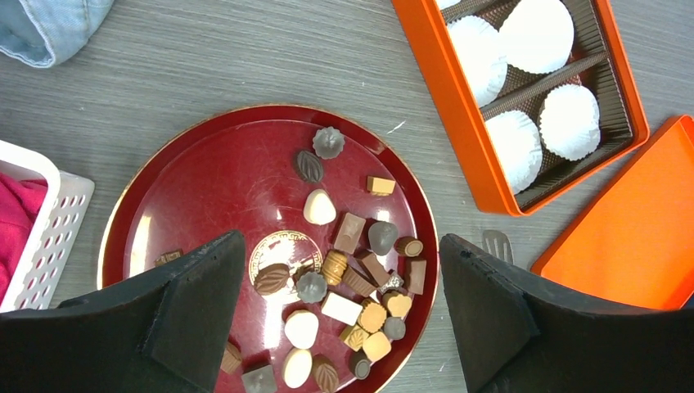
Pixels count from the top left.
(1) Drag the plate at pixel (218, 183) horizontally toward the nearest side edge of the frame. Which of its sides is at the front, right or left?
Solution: left
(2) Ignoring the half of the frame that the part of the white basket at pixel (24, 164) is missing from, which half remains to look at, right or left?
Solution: left
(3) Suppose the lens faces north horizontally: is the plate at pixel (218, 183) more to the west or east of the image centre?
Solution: west
